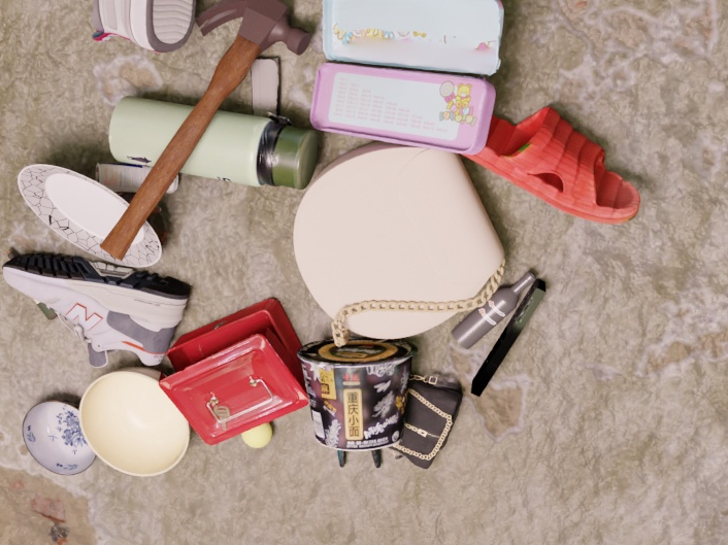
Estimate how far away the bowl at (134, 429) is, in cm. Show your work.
Opposite edges: (80, 423), (189, 424)
Real size across the view ≈ 14.3 cm
Size in the image = √((189 − 80)² + (424 − 423)²) = 109 px
Focal length ≈ 950 px
Distance from the camera = focal length × real size ÷ size in the image = 950 × 14.3 ÷ 109 = 124.6 cm
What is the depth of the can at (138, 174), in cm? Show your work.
Opposite edges: (95, 175), (179, 183)
Real size across the view ≈ 9.9 cm
Size in the image = √((179 − 95)² + (183 − 175)²) = 84 px
Distance from the camera = focal length × real size ÷ size in the image = 950 × 9.9 ÷ 84 = 112.0 cm
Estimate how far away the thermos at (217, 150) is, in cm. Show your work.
Opposite edges: (109, 129), (318, 159)
Real size across the view ≈ 23.7 cm
Size in the image = √((318 − 109)² + (159 − 129)²) = 211 px
Distance from the camera = focal length × real size ÷ size in the image = 950 × 23.7 ÷ 211 = 106.7 cm
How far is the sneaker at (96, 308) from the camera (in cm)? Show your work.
Opposite edges: (1, 272), (184, 311)
Real size across the view ≈ 23.7 cm
Size in the image = √((184 − 1)² + (311 − 272)²) = 187 px
Distance from the camera = focal length × real size ÷ size in the image = 950 × 23.7 ÷ 187 = 120.4 cm
